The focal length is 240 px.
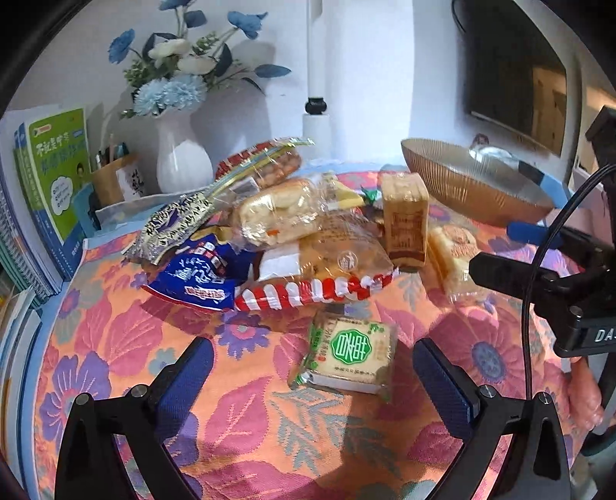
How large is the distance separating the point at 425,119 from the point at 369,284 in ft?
1.81

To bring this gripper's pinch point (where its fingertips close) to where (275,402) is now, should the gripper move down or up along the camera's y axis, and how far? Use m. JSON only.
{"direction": "down", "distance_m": 0.044}

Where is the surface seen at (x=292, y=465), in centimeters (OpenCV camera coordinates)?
(-0.9, 10.5, 9.6)

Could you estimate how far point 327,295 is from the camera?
14.0 cm

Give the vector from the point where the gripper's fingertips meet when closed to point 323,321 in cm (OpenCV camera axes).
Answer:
(1.0, -0.1, 2.4)

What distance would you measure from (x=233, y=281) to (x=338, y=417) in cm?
11.3

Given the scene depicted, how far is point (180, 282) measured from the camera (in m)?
0.16

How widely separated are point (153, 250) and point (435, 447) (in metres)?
0.26

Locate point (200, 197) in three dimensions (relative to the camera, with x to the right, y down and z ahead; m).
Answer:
(-0.118, -0.081, 0.230)

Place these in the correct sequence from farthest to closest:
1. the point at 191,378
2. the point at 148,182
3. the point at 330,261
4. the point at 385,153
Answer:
the point at 385,153 > the point at 148,182 > the point at 330,261 > the point at 191,378

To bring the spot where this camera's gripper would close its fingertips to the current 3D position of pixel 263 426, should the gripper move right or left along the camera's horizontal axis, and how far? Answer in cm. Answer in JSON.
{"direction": "left", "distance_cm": 2.6}

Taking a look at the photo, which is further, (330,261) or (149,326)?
(149,326)

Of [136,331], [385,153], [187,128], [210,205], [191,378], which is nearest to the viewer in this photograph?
[191,378]

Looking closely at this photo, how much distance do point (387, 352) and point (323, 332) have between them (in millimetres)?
43

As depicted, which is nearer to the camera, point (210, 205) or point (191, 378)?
point (191, 378)

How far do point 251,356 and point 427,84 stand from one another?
0.64 meters

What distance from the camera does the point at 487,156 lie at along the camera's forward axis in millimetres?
319

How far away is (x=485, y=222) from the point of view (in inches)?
9.70

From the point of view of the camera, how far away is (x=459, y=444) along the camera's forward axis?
3.61 inches

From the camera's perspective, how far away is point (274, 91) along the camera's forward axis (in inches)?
13.09

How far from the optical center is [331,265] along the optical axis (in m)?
0.14

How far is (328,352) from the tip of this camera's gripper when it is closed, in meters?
0.02

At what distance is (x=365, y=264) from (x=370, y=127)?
0.44 m

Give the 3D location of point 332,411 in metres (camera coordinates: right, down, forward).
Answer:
(0.013, 0.082, 0.121)

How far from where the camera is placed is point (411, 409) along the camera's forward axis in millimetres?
116

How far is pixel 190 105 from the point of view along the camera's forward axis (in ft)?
0.74

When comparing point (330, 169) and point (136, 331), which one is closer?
point (136, 331)
